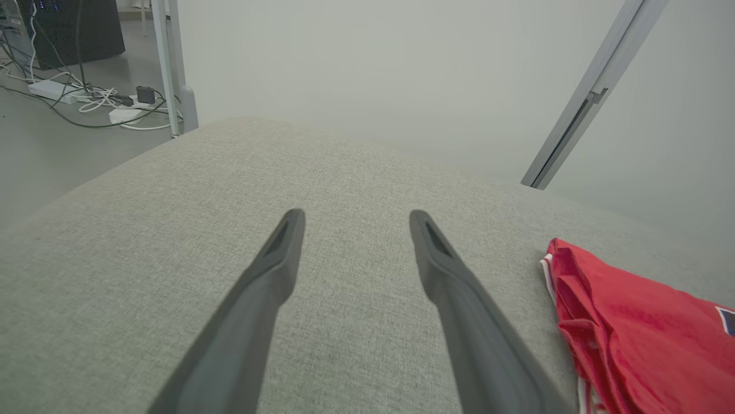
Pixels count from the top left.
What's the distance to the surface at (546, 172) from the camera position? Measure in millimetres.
Along the camera's viewing axis, the surface at (546, 172) is 717 millimetres out.
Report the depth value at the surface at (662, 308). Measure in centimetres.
Measured from the camera, the surface at (662, 308) is 20.1 centimetres away.
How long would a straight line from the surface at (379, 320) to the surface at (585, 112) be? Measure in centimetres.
Straight-line distance, the surface at (379, 320) to the surface at (585, 112): 70.0 centimetres.
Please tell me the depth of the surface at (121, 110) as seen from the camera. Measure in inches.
The depth of the surface at (121, 110) is 43.5 inches.
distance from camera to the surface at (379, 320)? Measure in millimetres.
The distance between the lens and the surface at (379, 320) is 188 millimetres.
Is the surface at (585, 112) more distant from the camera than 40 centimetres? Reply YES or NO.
YES.
